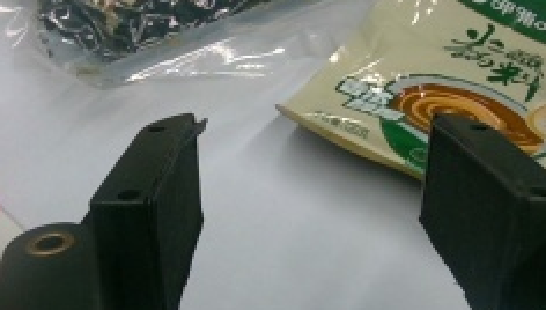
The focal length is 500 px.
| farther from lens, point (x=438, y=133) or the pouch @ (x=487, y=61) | the pouch @ (x=487, y=61) |
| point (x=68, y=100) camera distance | 219 millimetres |
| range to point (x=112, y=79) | 208 millimetres |
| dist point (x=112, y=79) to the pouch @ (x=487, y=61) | 164 millimetres |
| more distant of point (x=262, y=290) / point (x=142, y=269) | point (x=262, y=290) |
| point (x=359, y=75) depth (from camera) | 222 millimetres |
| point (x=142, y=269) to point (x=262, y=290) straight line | 97 millimetres |
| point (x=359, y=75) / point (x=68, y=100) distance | 127 millimetres |
